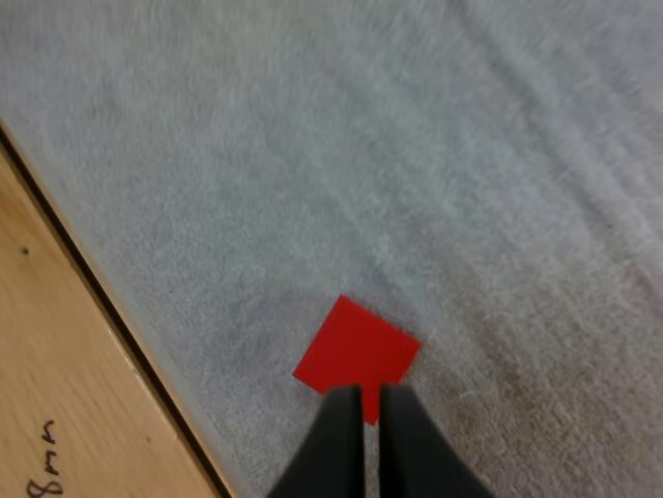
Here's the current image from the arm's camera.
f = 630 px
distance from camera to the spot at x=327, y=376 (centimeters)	28.1
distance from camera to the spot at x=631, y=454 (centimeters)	28.2
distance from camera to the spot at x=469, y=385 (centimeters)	28.7
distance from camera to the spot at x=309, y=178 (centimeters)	29.6
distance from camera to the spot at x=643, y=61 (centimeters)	29.5
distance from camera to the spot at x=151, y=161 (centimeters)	29.9
